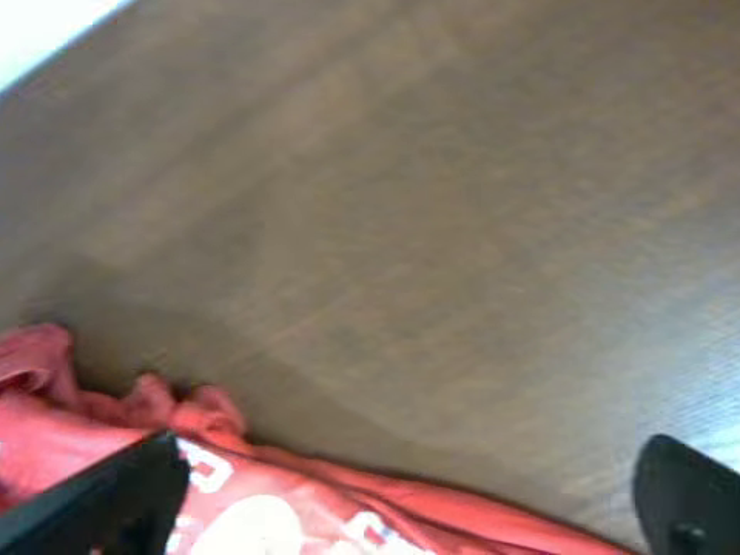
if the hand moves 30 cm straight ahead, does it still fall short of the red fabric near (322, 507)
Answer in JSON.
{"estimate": false}
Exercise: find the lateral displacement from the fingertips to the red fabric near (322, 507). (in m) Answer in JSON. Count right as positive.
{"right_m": -0.048}
